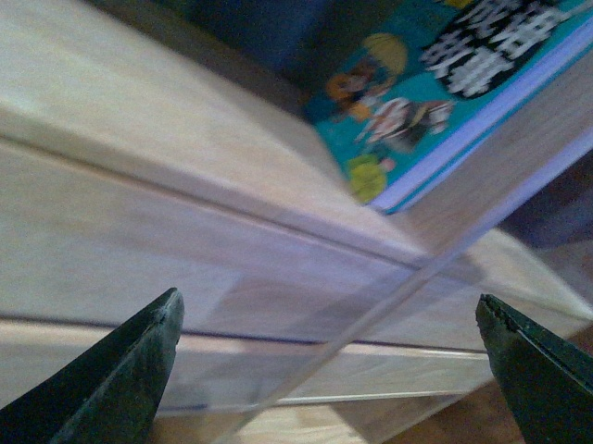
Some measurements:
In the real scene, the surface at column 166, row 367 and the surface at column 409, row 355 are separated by forty-eight centimetres, point to point.
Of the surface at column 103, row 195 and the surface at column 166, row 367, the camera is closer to the surface at column 166, row 367.
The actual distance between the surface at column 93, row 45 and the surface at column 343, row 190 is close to twenty-one centimetres.
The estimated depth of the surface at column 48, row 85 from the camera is eighteen centimetres.
